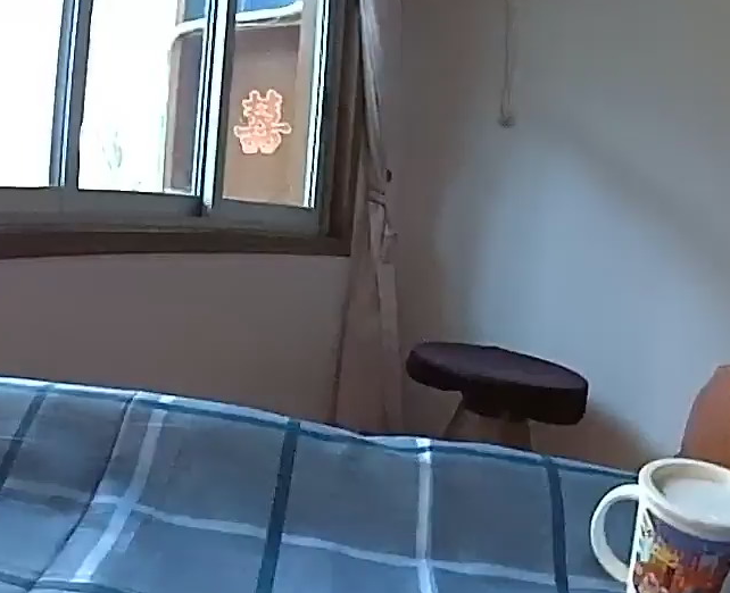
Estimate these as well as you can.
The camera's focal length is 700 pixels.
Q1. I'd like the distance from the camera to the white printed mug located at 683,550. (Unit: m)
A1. 0.379 metres

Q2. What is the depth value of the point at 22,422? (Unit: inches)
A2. 19.2 inches

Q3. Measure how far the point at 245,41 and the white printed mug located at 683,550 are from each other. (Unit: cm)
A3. 212.8 centimetres

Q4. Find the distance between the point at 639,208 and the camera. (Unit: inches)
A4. 95.1 inches

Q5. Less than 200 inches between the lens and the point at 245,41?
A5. Yes

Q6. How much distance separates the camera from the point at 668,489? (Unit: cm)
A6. 42.5 centimetres

